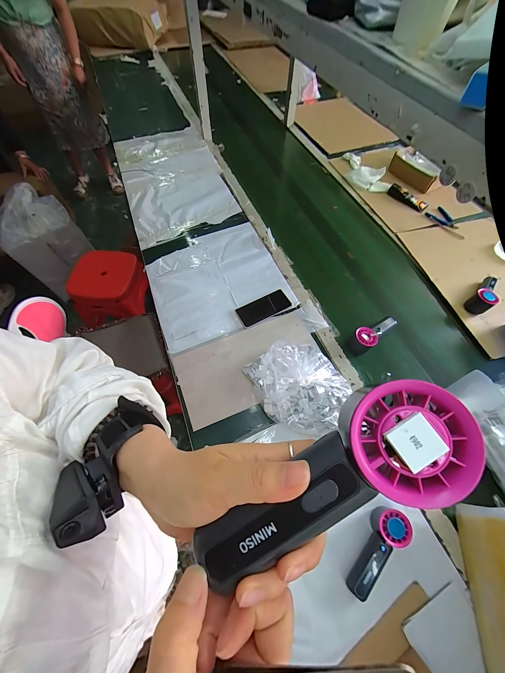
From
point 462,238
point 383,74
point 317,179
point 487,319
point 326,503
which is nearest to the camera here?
point 326,503

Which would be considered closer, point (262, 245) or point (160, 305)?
point (160, 305)

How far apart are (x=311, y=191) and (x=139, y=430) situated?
1.31m

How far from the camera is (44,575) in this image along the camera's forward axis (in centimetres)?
16.4

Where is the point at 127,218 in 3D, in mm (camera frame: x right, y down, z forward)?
(-965, -911, 1927)

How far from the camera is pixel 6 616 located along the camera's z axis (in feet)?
0.48

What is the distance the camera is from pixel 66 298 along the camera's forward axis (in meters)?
1.54

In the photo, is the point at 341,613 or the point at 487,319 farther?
the point at 487,319

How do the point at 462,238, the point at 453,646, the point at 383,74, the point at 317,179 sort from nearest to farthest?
the point at 383,74, the point at 453,646, the point at 462,238, the point at 317,179

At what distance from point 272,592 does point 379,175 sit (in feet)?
4.32

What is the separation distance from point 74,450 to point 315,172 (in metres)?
1.35

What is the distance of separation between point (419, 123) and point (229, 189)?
2.639 ft

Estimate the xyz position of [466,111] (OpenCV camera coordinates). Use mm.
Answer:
(239, -250, 277)

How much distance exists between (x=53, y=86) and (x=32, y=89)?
0.14m

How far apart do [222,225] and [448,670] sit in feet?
3.70

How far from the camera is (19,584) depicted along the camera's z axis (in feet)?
0.50

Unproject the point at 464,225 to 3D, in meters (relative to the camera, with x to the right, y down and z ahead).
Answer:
(0.796, -0.417, 0.935)

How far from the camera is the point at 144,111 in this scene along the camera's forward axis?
1.35 meters

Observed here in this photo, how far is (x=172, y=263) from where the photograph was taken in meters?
0.83

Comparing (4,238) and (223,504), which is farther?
(4,238)

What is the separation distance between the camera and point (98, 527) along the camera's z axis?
0.584ft

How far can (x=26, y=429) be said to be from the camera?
203 mm

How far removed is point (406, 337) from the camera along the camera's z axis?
2.716ft
